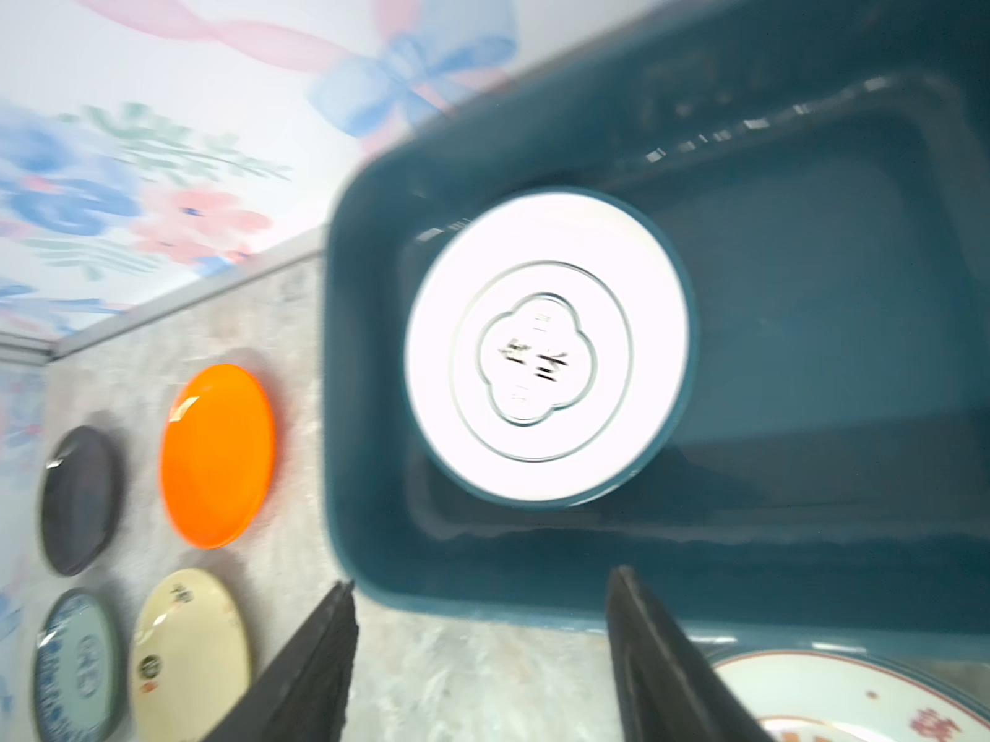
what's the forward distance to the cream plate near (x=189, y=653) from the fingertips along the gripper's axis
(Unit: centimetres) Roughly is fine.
Around 17 centimetres forward.

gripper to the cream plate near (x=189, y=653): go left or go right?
It's left for the cream plate near (x=189, y=653).

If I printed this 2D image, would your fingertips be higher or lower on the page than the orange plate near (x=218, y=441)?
The fingertips are lower in the 2D image.

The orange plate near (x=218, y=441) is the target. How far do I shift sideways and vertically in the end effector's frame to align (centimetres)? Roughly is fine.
It's 24 centimetres left and 15 centimetres down.

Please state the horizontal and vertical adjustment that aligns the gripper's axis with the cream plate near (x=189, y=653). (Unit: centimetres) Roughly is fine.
The gripper should go 25 centimetres left and 29 centimetres down.

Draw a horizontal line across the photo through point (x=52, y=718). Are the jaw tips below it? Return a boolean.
False.

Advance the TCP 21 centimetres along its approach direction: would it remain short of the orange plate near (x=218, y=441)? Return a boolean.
true

